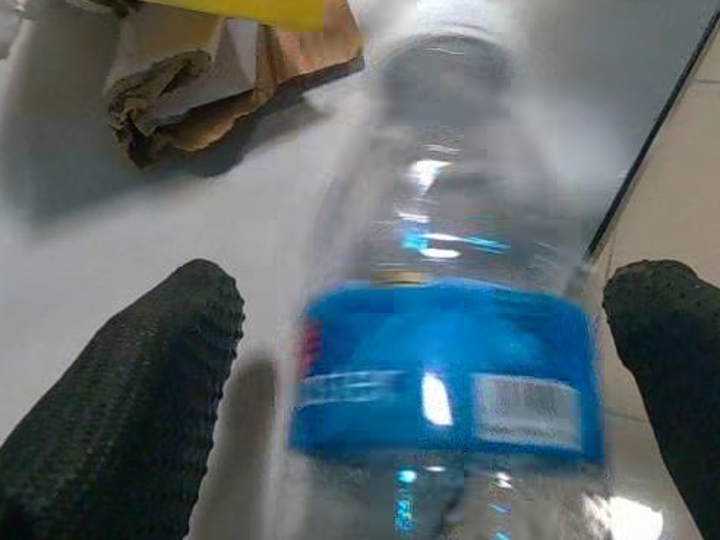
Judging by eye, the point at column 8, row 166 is 17.9 centimeters from the camera.
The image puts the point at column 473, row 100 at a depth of 13.6 centimeters.
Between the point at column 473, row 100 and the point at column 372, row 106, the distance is 2.5 centimeters.
